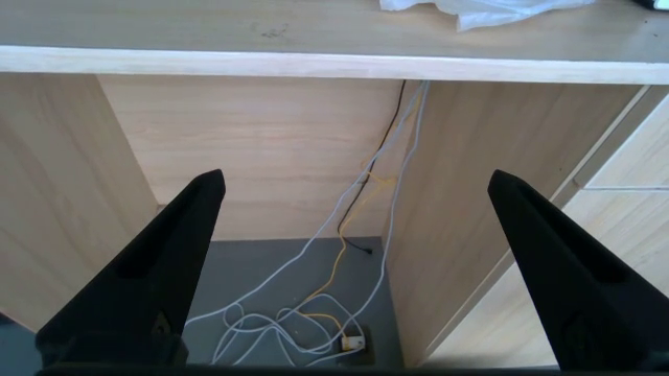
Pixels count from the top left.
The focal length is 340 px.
Check whether pixel [310, 298] lies at a greater depth than pixel [521, 27].
Answer:
Yes.
Give the depth of pixel [512, 164] relative to the camera.
Answer:
About 49.5 cm.
Depth reading at pixel [345, 349]?
Answer:
About 100.1 cm.
Based on this photo, what's the distance between pixel [40, 126] and pixel [435, 48]?
Answer:
About 65.5 cm.
